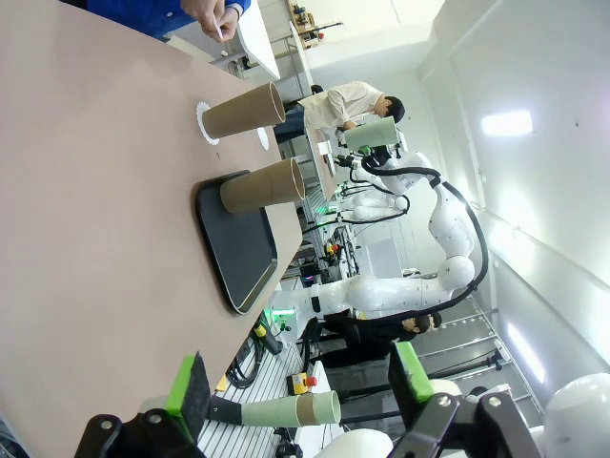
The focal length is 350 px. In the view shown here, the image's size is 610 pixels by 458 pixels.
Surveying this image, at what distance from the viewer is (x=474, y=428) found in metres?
0.079

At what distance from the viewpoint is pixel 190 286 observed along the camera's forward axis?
50.4 cm

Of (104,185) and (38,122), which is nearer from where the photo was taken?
(38,122)

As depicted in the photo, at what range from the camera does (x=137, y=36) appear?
0.468 metres

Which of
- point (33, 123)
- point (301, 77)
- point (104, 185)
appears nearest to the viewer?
point (33, 123)

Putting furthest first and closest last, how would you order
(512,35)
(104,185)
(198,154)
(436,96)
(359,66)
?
(436,96) > (359,66) > (512,35) > (198,154) > (104,185)

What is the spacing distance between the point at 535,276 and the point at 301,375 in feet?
9.899

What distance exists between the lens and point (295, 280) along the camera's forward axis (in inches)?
102.75

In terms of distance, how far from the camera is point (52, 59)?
0.938 feet

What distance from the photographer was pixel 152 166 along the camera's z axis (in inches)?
18.48

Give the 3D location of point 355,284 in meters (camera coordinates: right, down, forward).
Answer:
(0.174, 0.173, 1.127)

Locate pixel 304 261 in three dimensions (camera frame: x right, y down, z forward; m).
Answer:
(0.011, 0.247, 2.904)

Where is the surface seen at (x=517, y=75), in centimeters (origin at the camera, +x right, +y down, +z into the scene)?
(198.0, -144.9, 253.4)

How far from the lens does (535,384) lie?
10.225 ft

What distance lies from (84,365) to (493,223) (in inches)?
176.75

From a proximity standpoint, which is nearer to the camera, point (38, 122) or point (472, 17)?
point (38, 122)

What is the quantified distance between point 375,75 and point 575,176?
3.540 metres

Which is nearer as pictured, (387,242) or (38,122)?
(38,122)

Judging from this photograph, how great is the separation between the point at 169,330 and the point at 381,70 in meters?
5.016

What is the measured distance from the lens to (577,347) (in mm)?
2309

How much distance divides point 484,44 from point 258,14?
266.9 centimetres

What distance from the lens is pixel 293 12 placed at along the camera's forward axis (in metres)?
3.998

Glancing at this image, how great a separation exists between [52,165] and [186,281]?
26.8 centimetres
